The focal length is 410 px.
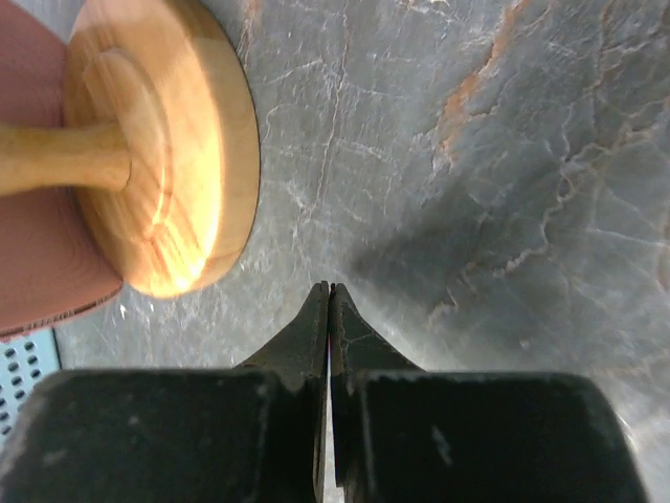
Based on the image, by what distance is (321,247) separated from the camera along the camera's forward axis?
0.17 metres

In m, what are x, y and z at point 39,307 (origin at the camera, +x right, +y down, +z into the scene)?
(-0.147, 0.027, 0.202)

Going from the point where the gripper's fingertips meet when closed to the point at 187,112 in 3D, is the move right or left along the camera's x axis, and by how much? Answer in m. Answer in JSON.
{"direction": "left", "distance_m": 0.059}

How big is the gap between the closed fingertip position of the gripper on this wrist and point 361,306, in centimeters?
1.6

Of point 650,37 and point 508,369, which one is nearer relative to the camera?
point 650,37

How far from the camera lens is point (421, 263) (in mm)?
139

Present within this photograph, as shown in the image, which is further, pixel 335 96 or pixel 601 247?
pixel 335 96

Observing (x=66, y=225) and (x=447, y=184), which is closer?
(x=447, y=184)

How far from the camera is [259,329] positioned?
7.92 inches

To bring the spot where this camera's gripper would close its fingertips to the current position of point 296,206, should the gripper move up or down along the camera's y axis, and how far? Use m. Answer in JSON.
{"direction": "up", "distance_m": 0.036}

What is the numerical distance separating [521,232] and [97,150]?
182 mm

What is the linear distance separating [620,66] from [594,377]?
0.08m

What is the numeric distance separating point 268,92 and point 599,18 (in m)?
0.12

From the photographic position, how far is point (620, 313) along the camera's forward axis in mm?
106

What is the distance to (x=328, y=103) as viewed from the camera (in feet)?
0.49

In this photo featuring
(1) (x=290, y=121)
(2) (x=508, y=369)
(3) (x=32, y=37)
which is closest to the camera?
(2) (x=508, y=369)

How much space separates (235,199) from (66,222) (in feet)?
0.44

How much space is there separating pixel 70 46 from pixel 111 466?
262 millimetres

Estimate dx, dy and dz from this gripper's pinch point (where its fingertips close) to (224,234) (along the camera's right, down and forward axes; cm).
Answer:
(-4.6, -2.5, 2.9)

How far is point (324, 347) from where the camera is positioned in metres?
0.09

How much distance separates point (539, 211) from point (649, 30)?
46mm

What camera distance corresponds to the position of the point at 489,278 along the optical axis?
0.12 metres

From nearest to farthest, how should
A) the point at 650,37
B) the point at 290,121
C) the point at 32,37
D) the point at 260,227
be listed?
1. the point at 650,37
2. the point at 290,121
3. the point at 260,227
4. the point at 32,37

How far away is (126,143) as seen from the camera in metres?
0.19

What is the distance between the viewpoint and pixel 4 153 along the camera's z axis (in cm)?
15.9

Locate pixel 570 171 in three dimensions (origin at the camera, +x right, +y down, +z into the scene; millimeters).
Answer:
(62, -21, 106)

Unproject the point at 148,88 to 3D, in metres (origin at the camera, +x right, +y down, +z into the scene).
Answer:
(-0.081, -0.071, 0.175)
